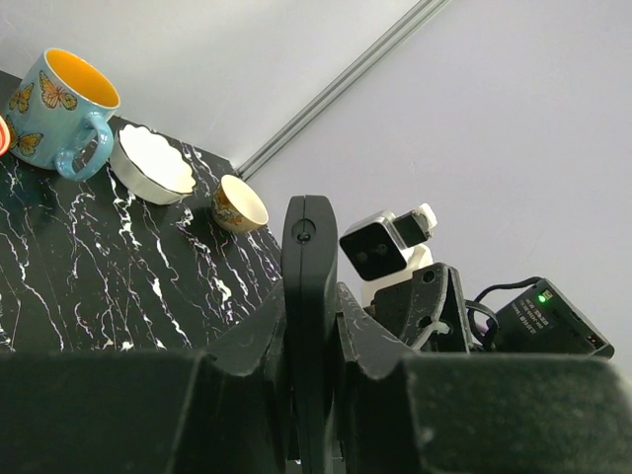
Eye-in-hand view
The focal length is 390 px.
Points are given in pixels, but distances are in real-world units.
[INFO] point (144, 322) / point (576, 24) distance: 88.4 cm.
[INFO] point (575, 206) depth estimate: 68.6 cm.
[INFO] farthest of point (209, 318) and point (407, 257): Point (209, 318).
